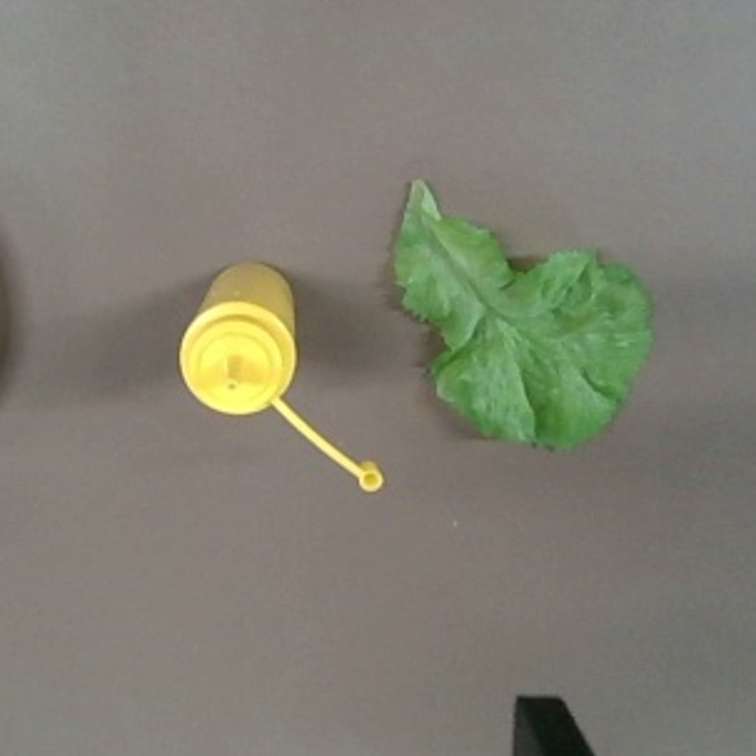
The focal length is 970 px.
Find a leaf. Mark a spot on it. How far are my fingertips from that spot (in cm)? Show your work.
Where the fingertips would meet: at (239, 717), depth ≈ 16.4 cm
Leaf: at (550, 343), depth ≈ 52.9 cm
Ahead = object depth - fingertip depth = 52.9 - 16.4 = 36.5 cm
Right of the fingertips ≈ 14.6 cm
Down from the fingertips ≈ -7.2 cm
Distance = √(ahead² + right² + down²) = √(36.5² + 14.6² + (-7.2)²) = 40.0 cm
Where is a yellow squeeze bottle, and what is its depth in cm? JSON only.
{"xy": [238, 348], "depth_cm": 38.5}
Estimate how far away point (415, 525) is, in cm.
56.7
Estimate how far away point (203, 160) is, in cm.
51.4
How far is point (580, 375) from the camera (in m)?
0.533
